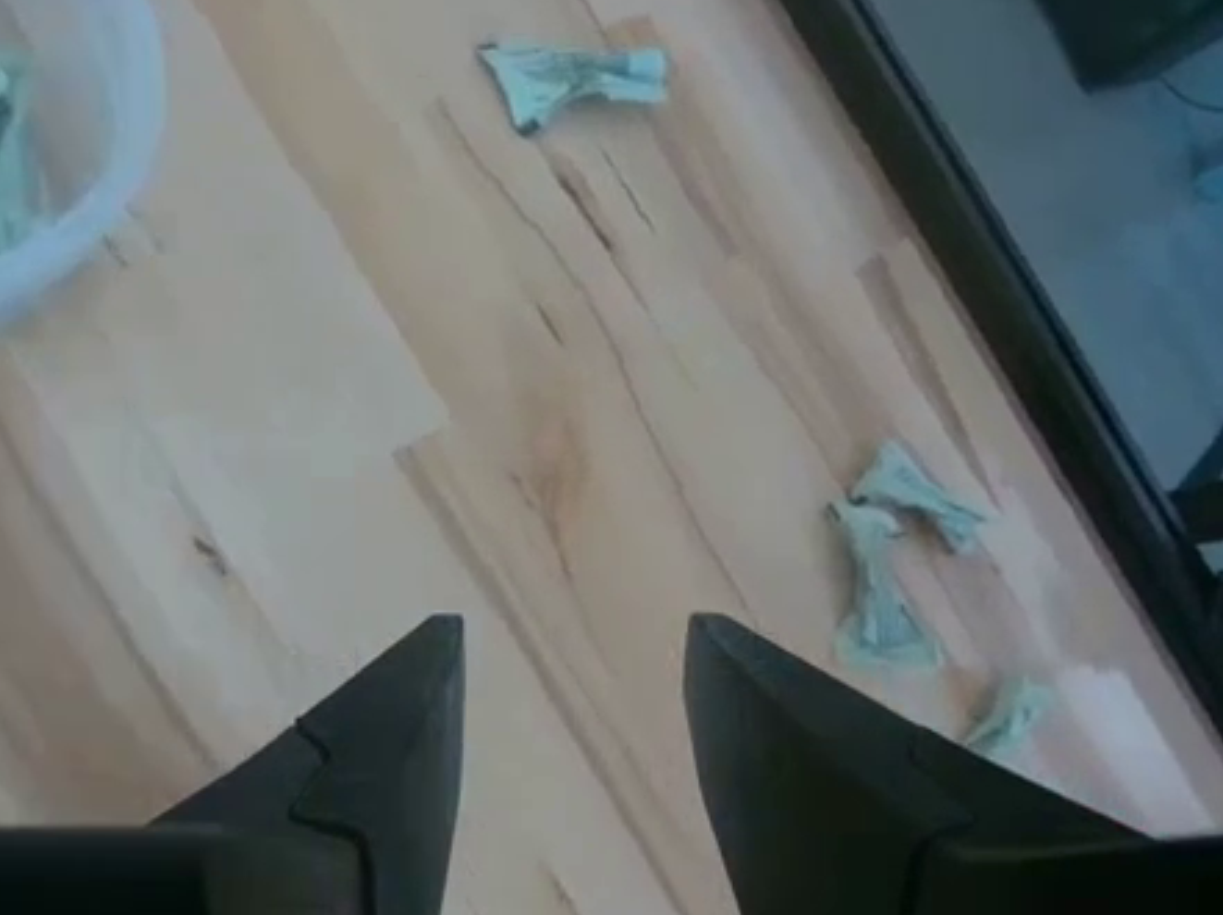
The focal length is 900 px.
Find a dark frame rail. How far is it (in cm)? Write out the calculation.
Pixel: (841, 45)
Edge pixels: (1038, 423), (1099, 386)
Span in pixels = √((1099 - 1038)² + (423 - 386)²) = 71 px
Physical span ≈ 2.7 cm
Distance from the camera = focal length × physical span / span in pixels = 900 × 2.7 / 71 = 34.2 cm
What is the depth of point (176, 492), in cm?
20.5
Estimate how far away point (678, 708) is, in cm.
25.0
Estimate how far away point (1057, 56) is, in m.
2.286
